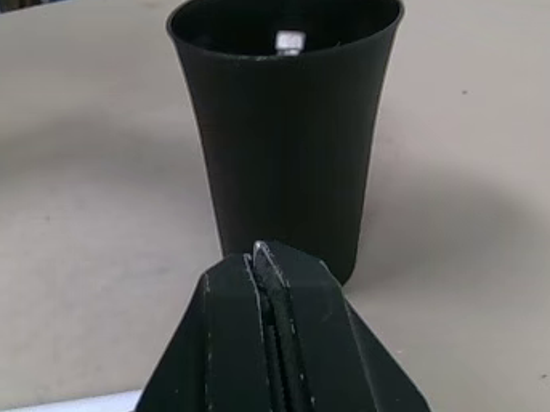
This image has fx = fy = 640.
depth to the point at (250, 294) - 3in.
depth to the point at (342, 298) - 3in.
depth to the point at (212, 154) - 9in.
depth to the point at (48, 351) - 10in.
